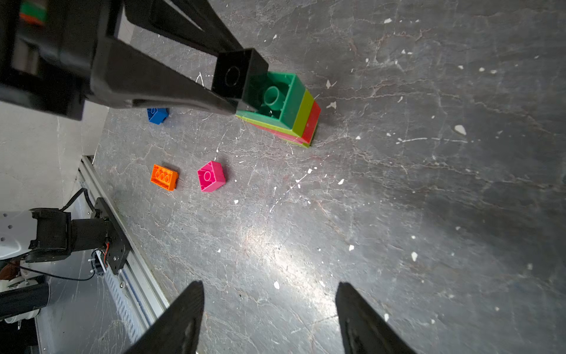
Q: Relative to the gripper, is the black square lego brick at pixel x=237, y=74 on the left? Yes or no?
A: Yes
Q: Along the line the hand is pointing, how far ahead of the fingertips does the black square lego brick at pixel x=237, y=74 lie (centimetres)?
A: 8.9
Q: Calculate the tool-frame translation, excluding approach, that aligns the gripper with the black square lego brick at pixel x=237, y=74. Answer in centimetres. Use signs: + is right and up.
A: -2.6, 8.6
